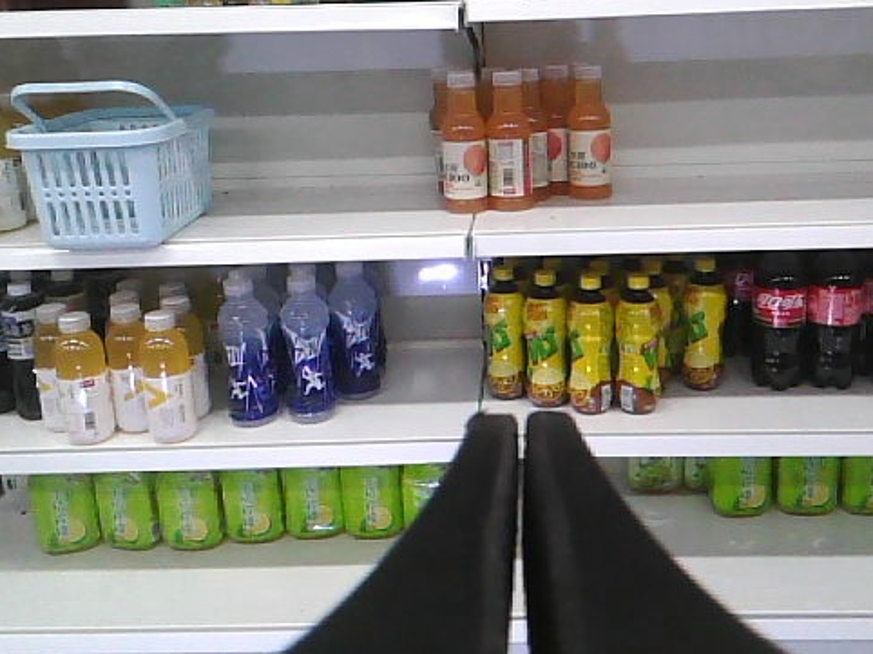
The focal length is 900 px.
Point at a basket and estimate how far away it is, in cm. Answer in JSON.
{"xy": [111, 174], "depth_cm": 111.0}
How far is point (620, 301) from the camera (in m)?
1.275
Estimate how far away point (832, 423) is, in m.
1.258
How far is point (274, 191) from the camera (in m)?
1.464
